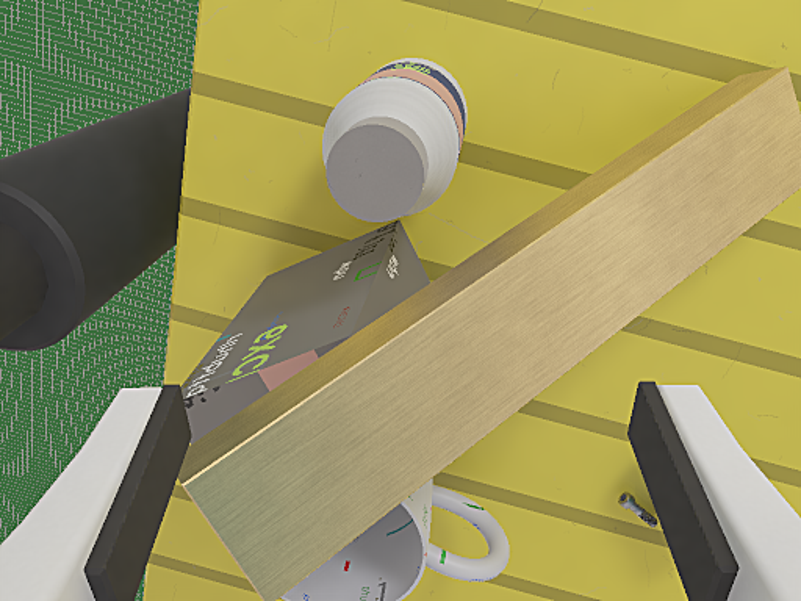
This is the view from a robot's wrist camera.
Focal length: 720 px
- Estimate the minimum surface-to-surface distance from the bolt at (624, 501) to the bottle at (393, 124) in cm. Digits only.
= 19.4
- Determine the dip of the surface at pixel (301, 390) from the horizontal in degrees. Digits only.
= 90
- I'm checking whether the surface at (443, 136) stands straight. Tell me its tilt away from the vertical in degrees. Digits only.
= 28
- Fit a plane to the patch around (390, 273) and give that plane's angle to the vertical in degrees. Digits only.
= 0
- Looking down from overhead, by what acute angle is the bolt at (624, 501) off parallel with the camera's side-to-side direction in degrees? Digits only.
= 40
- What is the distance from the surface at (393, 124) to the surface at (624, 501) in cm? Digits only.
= 24.3
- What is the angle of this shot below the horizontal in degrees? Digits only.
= 64
